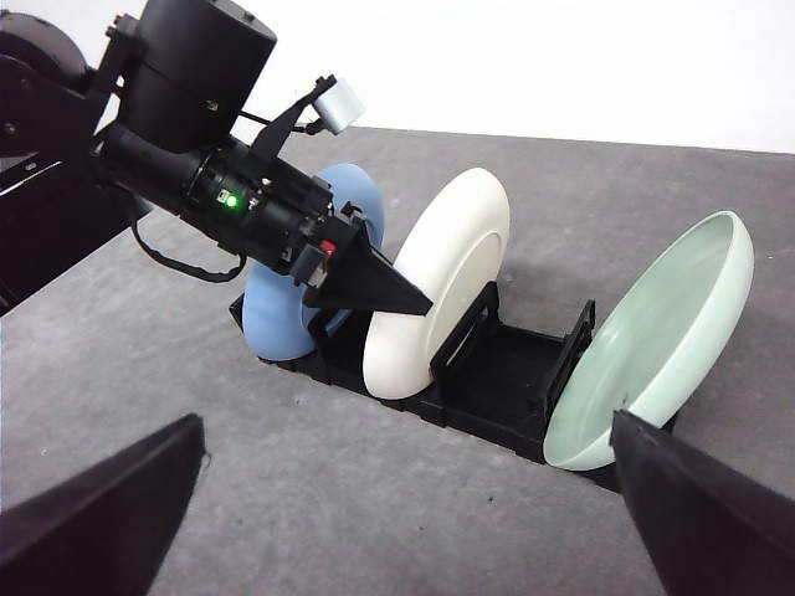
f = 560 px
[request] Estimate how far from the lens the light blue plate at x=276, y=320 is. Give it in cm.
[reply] 46.8 cm
